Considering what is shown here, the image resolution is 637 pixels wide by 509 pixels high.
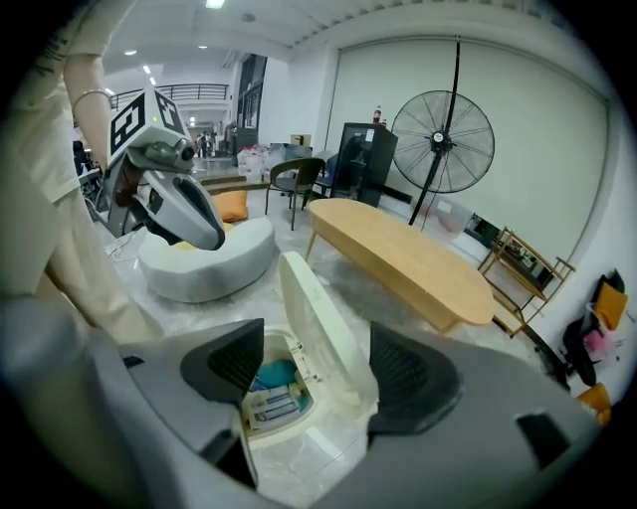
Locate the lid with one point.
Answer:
(317, 327)

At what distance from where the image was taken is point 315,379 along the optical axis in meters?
0.228

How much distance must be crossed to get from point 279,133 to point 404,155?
2825mm

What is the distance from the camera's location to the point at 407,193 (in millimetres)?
1583

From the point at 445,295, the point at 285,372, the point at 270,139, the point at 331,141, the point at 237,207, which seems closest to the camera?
the point at 445,295

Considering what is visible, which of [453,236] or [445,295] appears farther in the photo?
[453,236]

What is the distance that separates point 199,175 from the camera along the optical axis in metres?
2.098

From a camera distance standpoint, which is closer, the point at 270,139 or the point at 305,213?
the point at 305,213

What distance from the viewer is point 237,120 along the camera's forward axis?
4.288m

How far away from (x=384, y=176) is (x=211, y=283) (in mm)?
1690

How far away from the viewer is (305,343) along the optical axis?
26.9cm

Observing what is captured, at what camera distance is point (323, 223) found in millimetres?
668

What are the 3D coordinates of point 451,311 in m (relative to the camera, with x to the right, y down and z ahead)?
(0.381, 0.172, 0.324)

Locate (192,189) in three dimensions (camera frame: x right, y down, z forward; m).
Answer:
(-0.165, -0.082, 0.158)

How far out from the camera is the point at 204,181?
2.011 metres

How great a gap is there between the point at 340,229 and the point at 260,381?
0.643 meters

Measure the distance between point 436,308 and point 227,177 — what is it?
305.0 centimetres

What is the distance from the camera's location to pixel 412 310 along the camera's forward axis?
47.2cm
